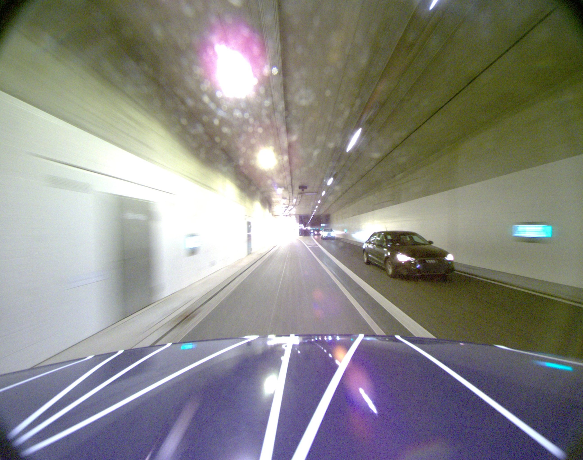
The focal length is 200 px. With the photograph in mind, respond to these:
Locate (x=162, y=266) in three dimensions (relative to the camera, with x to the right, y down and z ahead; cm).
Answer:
(-302, 80, 475)

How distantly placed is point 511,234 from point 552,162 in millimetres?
2047

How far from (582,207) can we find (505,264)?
228 centimetres

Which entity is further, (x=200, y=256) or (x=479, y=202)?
(x=479, y=202)

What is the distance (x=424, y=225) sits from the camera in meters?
10.4

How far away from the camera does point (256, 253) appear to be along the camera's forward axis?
596 inches

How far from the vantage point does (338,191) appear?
17.8 meters

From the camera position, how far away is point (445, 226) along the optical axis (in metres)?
8.87

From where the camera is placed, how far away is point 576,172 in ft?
15.2

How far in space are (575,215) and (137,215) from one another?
9.48 metres

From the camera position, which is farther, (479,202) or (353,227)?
(353,227)

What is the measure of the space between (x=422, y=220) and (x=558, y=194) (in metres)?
5.61

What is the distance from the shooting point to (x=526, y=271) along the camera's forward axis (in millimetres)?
5650

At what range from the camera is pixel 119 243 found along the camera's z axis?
357 cm

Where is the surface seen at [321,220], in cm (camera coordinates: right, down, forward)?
(1113, -453, 7892)

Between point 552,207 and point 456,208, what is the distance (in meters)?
3.17

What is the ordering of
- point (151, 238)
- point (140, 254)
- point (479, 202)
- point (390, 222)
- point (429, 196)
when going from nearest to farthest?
point (140, 254), point (151, 238), point (479, 202), point (429, 196), point (390, 222)

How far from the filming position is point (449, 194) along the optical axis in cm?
859

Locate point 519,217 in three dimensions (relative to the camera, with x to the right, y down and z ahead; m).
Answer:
(6.48, -0.41, 5.86)

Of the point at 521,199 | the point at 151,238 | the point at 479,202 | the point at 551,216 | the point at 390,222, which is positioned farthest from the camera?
the point at 390,222

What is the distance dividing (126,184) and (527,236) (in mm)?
9720

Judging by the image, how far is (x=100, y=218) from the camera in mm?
3203

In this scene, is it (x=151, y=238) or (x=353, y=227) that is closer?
(x=151, y=238)
